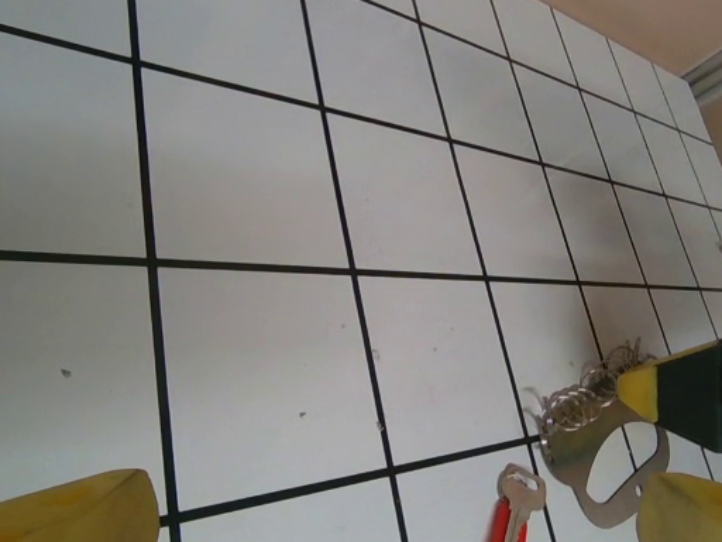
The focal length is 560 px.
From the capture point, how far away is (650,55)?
681mm

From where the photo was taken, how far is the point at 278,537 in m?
0.218

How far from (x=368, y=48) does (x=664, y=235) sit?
0.339 m

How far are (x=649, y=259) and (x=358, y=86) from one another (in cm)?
30.6

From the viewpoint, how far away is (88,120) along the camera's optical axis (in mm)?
243

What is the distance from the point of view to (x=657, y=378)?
31.2 centimetres

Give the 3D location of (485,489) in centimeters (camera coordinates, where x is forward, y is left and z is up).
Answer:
(28.4, -6.6, -11.4)

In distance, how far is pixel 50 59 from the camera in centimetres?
24.4

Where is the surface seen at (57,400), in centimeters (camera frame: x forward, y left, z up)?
(19.6, 10.5, -4.5)

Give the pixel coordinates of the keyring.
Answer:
[604, 441]

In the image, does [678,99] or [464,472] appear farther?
[678,99]

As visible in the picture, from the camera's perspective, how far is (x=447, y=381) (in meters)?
0.297

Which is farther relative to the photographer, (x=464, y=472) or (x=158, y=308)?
(x=464, y=472)

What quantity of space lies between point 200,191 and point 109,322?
0.074 metres

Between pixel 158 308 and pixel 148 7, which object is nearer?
pixel 158 308

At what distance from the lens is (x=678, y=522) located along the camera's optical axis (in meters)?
0.079

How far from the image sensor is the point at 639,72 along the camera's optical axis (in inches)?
25.02

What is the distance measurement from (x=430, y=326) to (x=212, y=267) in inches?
4.84
